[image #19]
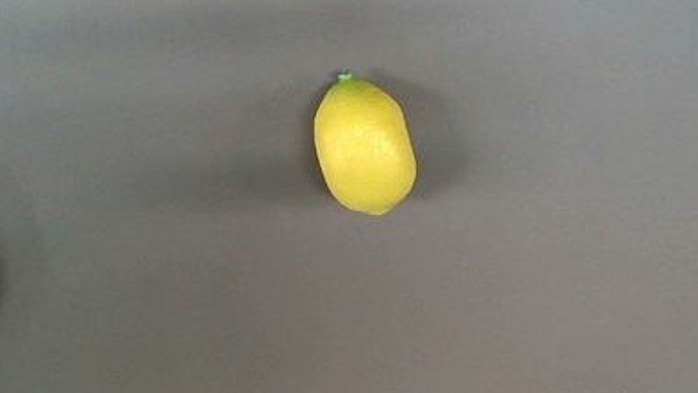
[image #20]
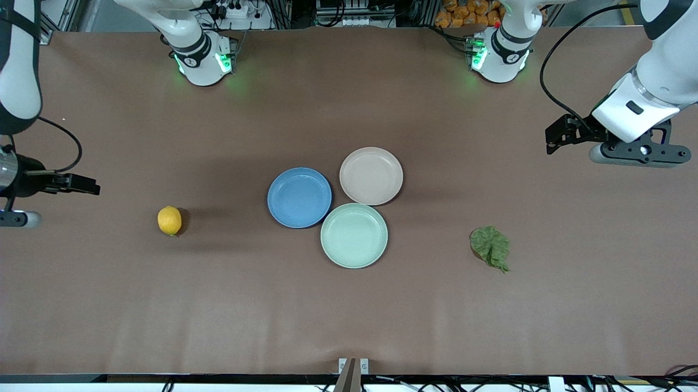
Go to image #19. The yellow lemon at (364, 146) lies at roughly 42.7cm from the camera.
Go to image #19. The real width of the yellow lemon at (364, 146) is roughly 6.1cm.
